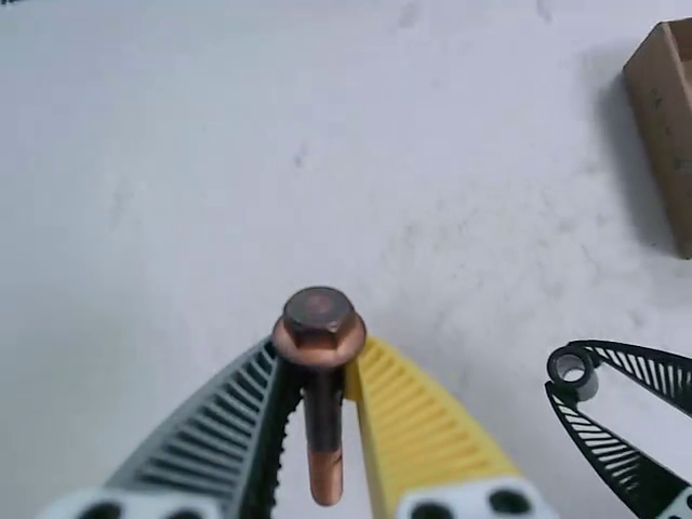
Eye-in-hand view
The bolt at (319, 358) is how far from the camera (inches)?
4 in.
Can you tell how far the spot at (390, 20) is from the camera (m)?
0.41 m.
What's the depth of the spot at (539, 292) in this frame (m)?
0.33 m.
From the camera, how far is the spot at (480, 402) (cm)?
31 cm.
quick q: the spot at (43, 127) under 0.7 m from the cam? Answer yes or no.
Yes.
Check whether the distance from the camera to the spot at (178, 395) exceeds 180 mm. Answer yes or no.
Yes.
